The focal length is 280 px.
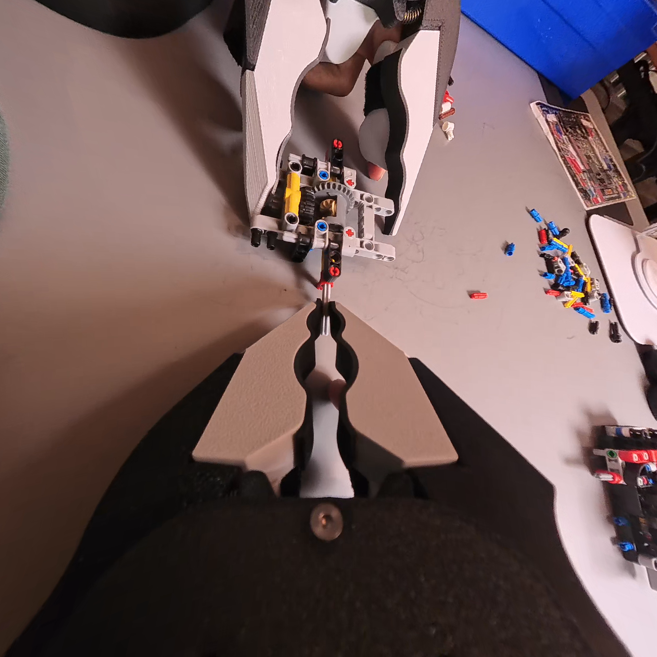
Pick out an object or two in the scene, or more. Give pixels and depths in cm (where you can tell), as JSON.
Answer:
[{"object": "black link", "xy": [334, 261], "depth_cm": 14.9}, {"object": "printed instruction sheet", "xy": [583, 156], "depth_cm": 39.9}, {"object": "blue bins", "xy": [554, 35], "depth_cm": 36.9}, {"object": "thin grey axle", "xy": [325, 316]}, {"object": "partly built model", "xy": [629, 494], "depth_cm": 21.0}]

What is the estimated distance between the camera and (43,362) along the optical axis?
107 mm

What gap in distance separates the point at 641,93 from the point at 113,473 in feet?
7.29

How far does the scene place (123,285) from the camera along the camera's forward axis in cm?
12.4

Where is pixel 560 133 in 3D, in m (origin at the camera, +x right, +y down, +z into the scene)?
(0.323, -0.271, 0.384)

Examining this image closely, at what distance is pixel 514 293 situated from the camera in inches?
9.56

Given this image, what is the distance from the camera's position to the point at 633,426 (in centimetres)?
24.3

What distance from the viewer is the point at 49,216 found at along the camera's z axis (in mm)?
120

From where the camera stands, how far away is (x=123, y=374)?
0.12 meters

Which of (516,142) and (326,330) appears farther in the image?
(516,142)

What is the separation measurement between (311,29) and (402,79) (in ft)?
0.17

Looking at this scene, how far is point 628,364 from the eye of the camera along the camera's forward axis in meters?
0.29

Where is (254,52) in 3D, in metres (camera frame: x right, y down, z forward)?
(-0.031, -0.116, 0.115)

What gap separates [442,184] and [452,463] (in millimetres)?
250

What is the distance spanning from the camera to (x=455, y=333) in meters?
0.20

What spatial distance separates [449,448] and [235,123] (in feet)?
0.68

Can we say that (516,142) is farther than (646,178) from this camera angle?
No

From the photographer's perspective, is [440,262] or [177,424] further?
[440,262]
